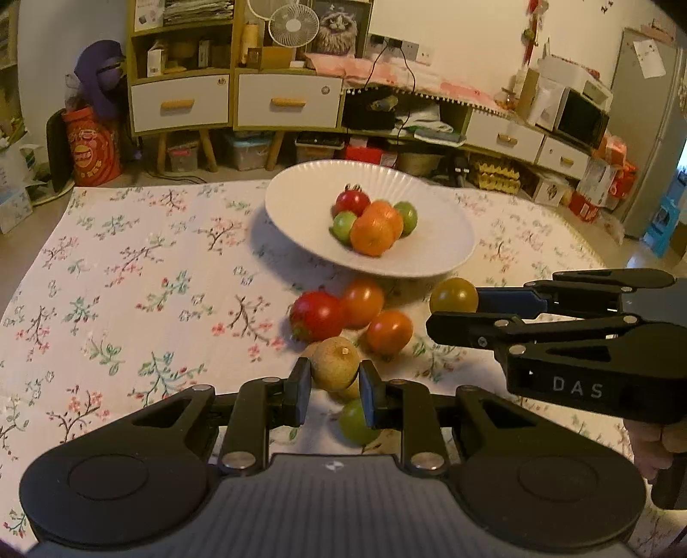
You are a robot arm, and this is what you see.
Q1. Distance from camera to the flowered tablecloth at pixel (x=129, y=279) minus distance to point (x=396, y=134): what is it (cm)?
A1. -84.9 cm.

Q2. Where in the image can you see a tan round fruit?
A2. (x=336, y=361)

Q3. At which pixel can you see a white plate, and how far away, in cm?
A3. (x=301, y=202), 31.4 cm

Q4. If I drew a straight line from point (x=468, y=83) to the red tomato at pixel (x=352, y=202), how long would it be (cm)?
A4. 132.1 cm.

